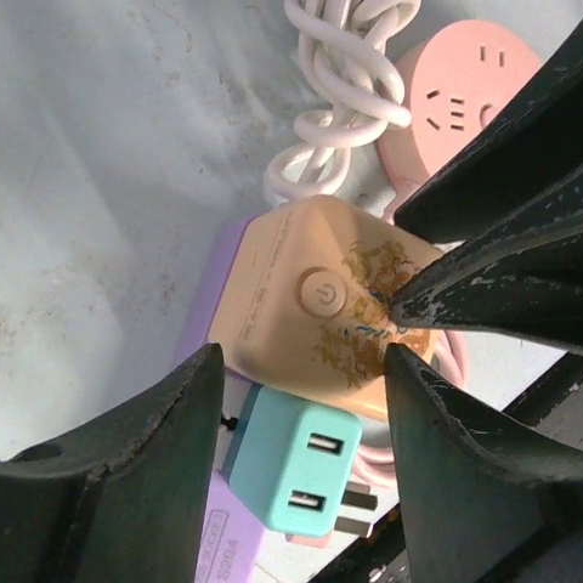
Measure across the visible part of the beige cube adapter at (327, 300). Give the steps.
True span ~ 6.8 cm
Endpoints: (232, 268), (432, 337)
Apparent span = sqrt((432 - 232)**2 + (337 - 268)**2) = 212 px
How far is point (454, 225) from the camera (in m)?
0.16
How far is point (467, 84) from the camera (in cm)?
25.0
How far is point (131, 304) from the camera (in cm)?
20.9
